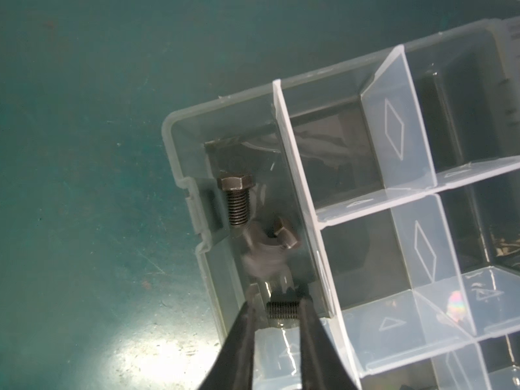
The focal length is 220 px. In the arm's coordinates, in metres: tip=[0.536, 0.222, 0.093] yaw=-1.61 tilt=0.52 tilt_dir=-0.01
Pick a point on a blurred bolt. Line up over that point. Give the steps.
Blurred bolt: pixel (268, 249)
Spot straight below the gripper: (272, 265)
Offset right in the image ≈ -0.003 m
Offset up in the image ≈ 0.011 m
Image right, in the arm's axes = (cos(yaw), sin(yaw)) = (cos(-1.61), sin(-1.61)) = (-0.039, -0.999)
Image up, in the arm's axes = (-sin(yaw), cos(yaw)) = (0.999, -0.039)
Move = offset right × image right + offset up × image up = -0.003 × (-0.039, -0.999) + 0.011 × (0.999, -0.039) = (0.011, 0.003) m
Goal = tip + move = (0.536, 0.222) + (0.011, 0.003) = (0.547, 0.225) m
Distance to move = √(0.011² + 0.003²) = 0.011 m
Lined up already (within 0.02 m)? 0.011 < 0.02, so yes
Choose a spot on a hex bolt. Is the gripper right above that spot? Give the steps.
Hex bolt: pixel (237, 199)
Spot straight below the gripper: (272, 265)
Offset right in the image ≈ -0.024 m
Offset up in the image ≈ 0.046 m
Image right, in the arm's axes = (cos(yaw), sin(yaw)) = (cos(-1.61), sin(-1.61)) = (-0.039, -0.999)
Image up, in the arm's axes = (-sin(yaw), cos(yaw)) = (0.999, -0.039)
Move = offset right × image right + offset up × image up = -0.024 × (-0.039, -0.999) + 0.046 × (0.999, -0.039) = (0.047, 0.022) m
Goal = tip + move = (0.536, 0.222) + (0.047, 0.022) = (0.583, 0.244) m
Distance to move = √(0.047² + 0.022²) = 0.052 m
Lined up (within 0.02 m)? 0.052 ≥ 0.02, so no
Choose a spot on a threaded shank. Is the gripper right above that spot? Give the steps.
Threaded shank: pixel (281, 310)
Spot straight below the gripper: (272, 265)
Offset right in the image ≈ 0.007 m
Offset up in the image ≈ -0.026 m
Image right, in the arm's axes = (cos(yaw), sin(yaw)) = (cos(-1.61), sin(-1.61)) = (-0.039, -0.999)
Image up, in the arm's axes = (-sin(yaw), cos(yaw)) = (0.999, -0.039)
Move = offset right × image right + offset up × image up = 0.007 × (-0.039, -0.999) + (-0.026) × (0.999, -0.039) = (-0.026, -0.006) m
Goal = tip + move = (0.536, 0.222) + (-0.026, -0.006) = (0.510, 0.216) m
Distance to move = √((-0.026)² + (-0.006)²) = 0.027 m
Lined up (within 0.02 m)? 0.027 ≥ 0.02, so no
